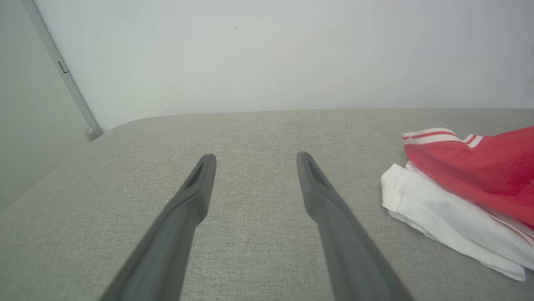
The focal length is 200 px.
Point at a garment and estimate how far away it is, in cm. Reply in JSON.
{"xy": [447, 218], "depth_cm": 17.9}
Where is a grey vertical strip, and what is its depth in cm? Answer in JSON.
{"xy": [82, 105], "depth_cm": 66.9}
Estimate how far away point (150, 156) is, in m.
0.320
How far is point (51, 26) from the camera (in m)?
0.546
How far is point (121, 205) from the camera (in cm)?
23.8
